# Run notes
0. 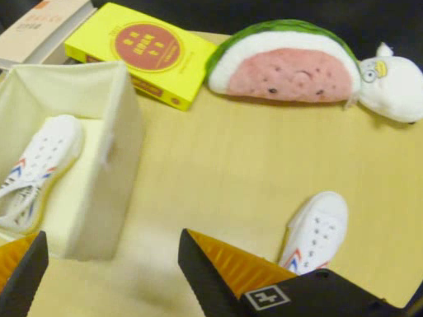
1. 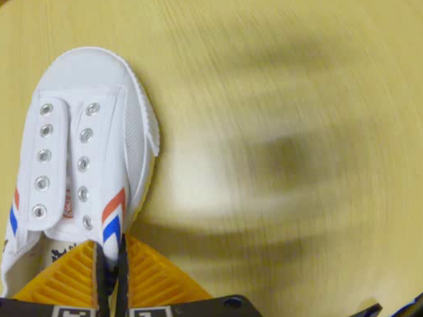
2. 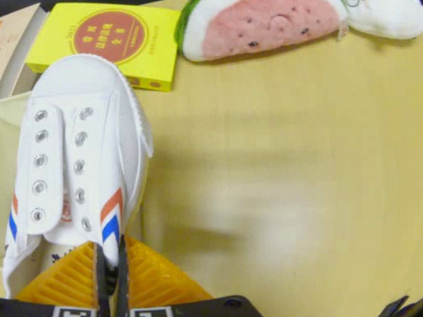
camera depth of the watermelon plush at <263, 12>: 31.8 cm
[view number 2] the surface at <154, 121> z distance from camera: 41.3 cm
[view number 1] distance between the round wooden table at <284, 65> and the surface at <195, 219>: 13.1 cm
